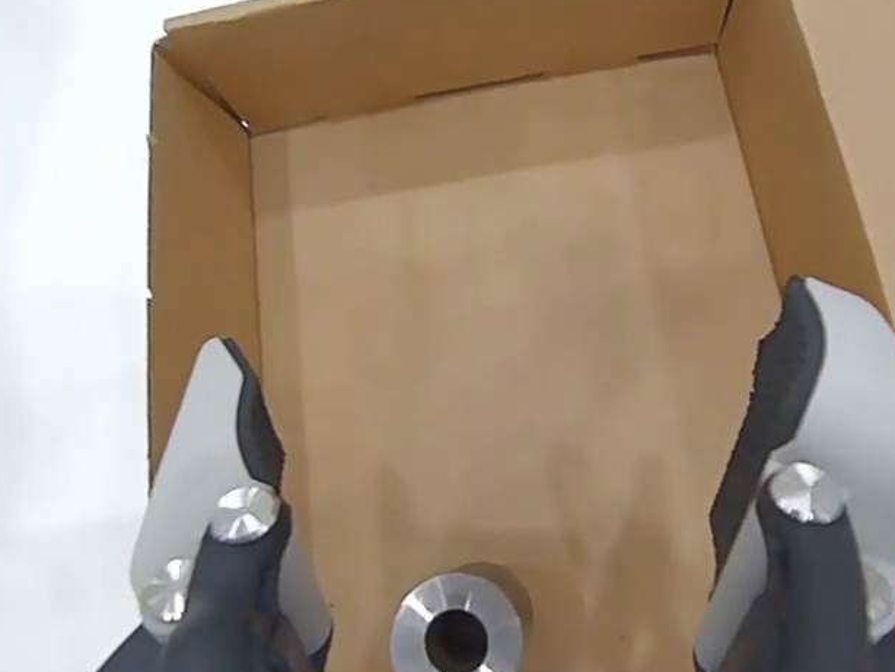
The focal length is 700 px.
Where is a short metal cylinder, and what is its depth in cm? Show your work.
Pixel: (456, 636)
Endpoints: (390, 632), (523, 651)
Size in pixels = sqrt((523 - 390)^2 + (651 - 632)^2) = 134 px
Actual size: about 3.8 cm
Depth = focal length * actual size / size in pixels = 700 * 3.8 / 134 = 19.9 cm
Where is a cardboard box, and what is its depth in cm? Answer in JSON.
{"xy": [496, 213], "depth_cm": 27.8}
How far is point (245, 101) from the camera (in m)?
0.275
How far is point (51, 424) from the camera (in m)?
0.277
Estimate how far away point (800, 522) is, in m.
0.083
